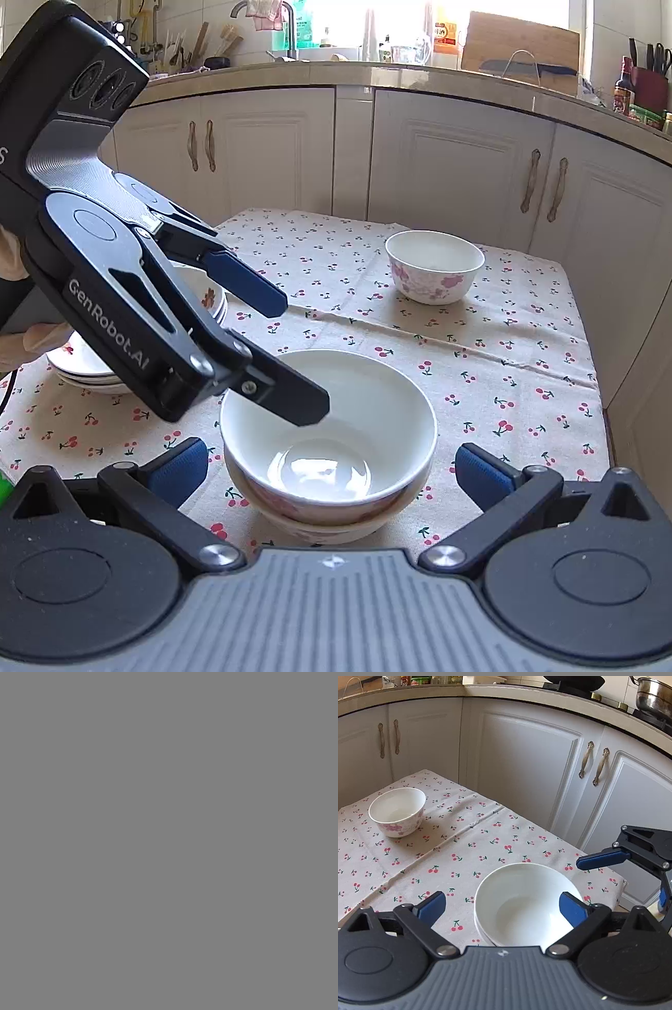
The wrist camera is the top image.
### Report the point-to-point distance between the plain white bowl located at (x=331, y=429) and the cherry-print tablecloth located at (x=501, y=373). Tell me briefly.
Around 186 millimeters.

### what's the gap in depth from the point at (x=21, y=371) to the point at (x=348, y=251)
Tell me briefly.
212 millimeters farther.

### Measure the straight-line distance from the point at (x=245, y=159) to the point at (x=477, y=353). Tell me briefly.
Just about 780 millimeters.

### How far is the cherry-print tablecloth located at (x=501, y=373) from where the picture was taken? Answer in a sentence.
It's roughly 316 millimeters from the lens.

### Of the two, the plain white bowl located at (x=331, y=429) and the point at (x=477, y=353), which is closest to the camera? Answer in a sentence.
The plain white bowl located at (x=331, y=429) is in front.

